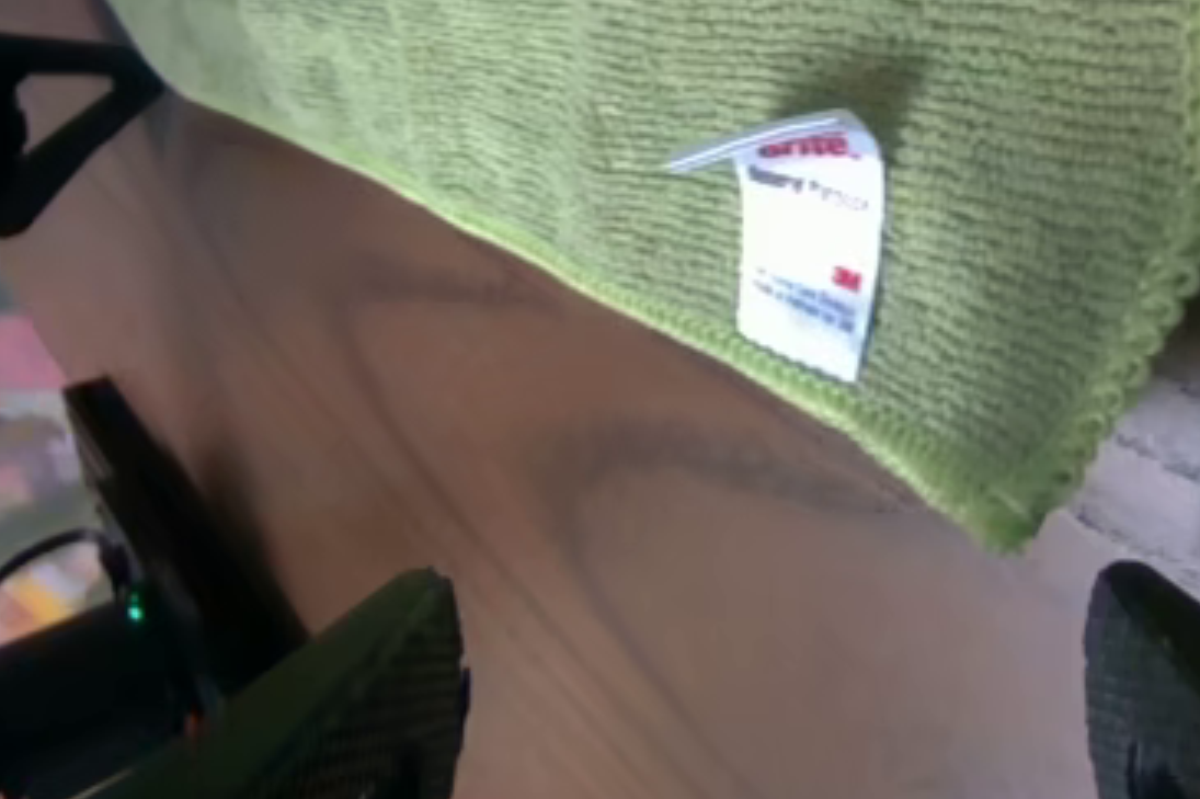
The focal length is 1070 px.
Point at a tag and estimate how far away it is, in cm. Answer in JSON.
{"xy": [810, 166], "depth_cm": 12.0}
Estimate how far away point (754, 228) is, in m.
0.132
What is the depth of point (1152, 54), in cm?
8.8
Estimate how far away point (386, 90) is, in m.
0.203
